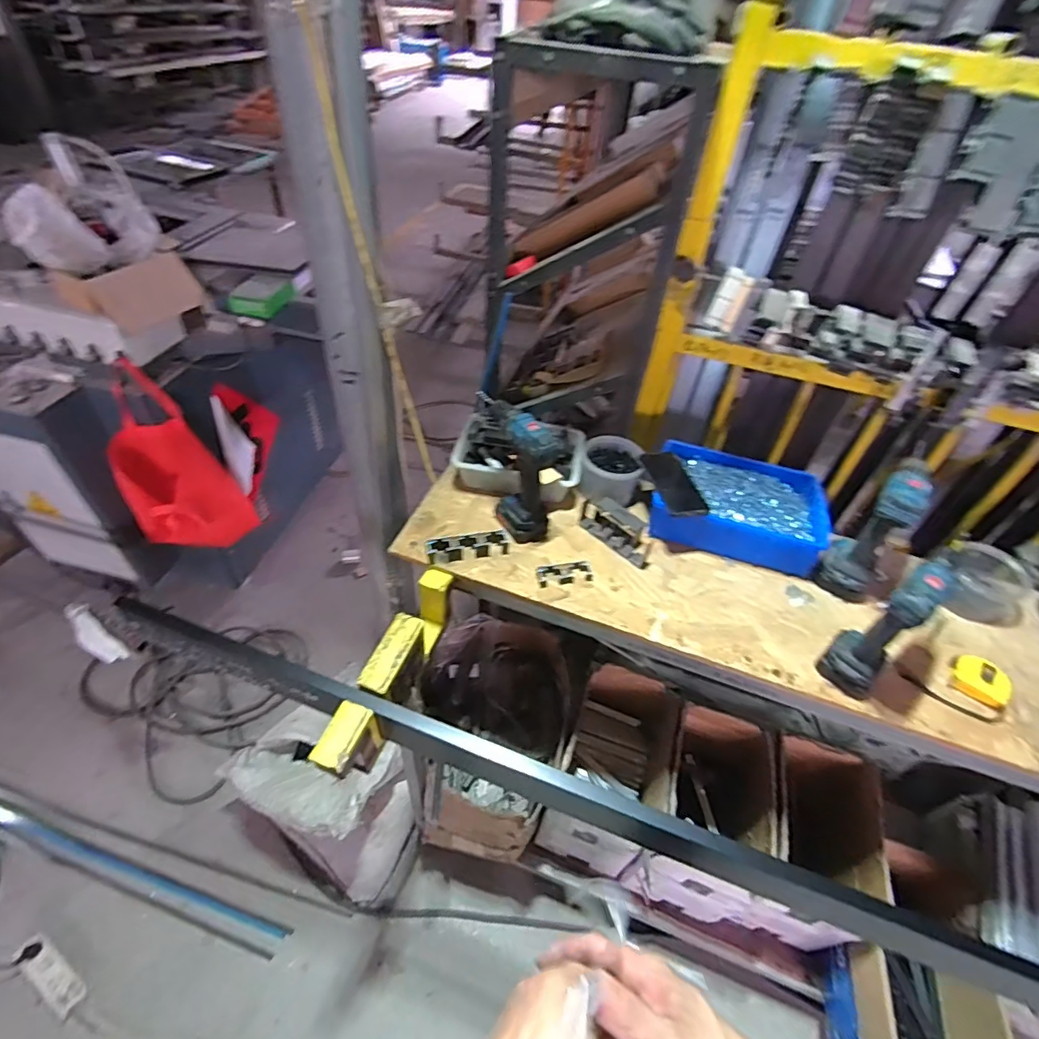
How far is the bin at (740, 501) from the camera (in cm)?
98.2
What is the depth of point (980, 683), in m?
0.768
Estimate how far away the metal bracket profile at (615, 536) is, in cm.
94.3
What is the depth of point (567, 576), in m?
0.864
